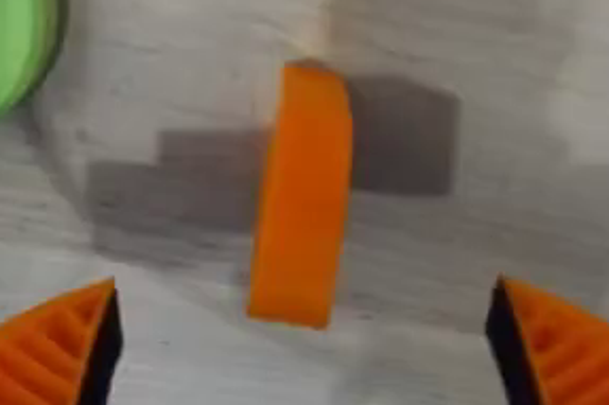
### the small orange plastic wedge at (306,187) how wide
roughly 2.0 cm

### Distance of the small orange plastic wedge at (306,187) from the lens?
roughly 18.7 cm

